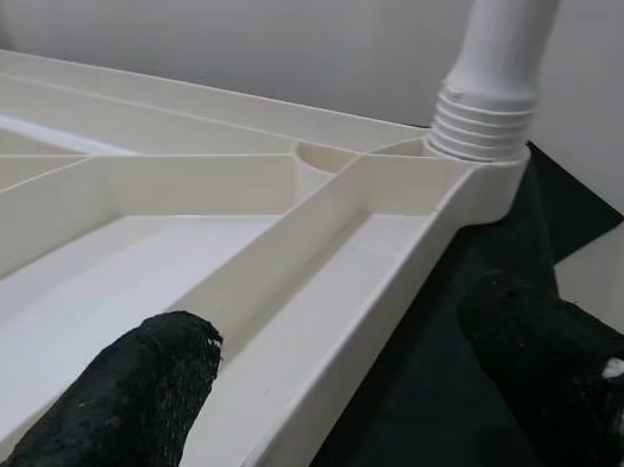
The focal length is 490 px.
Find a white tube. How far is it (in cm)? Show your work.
Location: (489, 96)
Edges: (457, 60), (536, 81)
Size in the image = √((536 - 457)² + (81 - 60)²) = 82 px
True size ≈ 4.0 cm
Distance = focal length × true size / size in the image = 490 × 4.0 / 82 = 23.9 cm
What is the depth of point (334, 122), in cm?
29.4
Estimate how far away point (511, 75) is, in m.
0.21
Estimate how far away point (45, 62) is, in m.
0.41
